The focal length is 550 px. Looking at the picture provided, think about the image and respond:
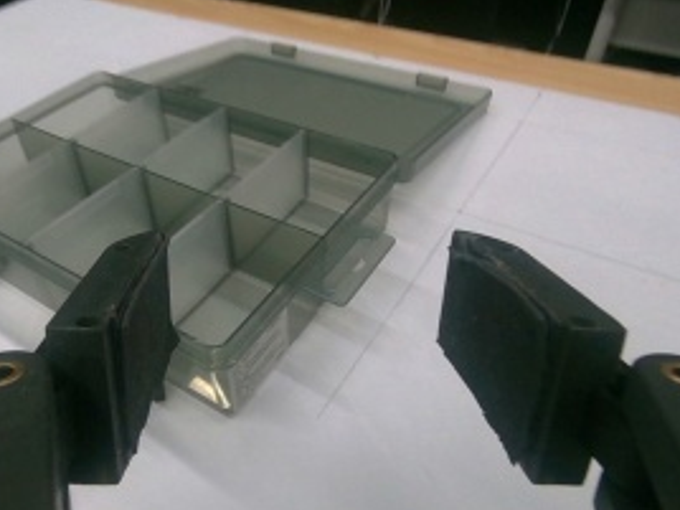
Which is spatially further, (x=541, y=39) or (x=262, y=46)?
(x=541, y=39)

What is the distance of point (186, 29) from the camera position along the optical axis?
47.1 cm

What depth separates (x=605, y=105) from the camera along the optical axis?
0.37 metres

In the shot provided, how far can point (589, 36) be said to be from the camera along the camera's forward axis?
5.021 feet

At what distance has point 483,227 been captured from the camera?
0.918ft

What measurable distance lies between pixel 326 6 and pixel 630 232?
5.083 feet

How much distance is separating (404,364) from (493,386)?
0.13 m

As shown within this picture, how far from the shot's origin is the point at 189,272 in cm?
22.0

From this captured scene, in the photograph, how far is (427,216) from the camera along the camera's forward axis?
0.28 metres

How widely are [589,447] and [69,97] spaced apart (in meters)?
0.31

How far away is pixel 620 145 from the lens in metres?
0.34

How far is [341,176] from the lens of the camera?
0.28 metres

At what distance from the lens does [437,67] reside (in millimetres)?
436

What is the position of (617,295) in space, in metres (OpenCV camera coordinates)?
(0.115, 0.017, 0.249)

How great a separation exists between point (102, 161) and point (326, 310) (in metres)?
0.13

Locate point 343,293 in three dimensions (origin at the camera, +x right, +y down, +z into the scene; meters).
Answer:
(0.001, 0.013, 0.197)

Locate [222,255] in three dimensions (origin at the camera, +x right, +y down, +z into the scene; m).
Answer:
(-0.052, 0.000, 0.236)

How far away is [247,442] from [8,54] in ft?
1.37

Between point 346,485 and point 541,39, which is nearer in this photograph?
point 346,485

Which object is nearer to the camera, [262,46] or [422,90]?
[422,90]

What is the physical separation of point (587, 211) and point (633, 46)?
142.2 cm

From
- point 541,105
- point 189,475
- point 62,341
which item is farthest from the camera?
point 541,105

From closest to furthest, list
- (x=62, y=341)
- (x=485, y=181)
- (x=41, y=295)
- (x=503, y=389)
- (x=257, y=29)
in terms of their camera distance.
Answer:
(x=62, y=341) < (x=503, y=389) < (x=41, y=295) < (x=485, y=181) < (x=257, y=29)
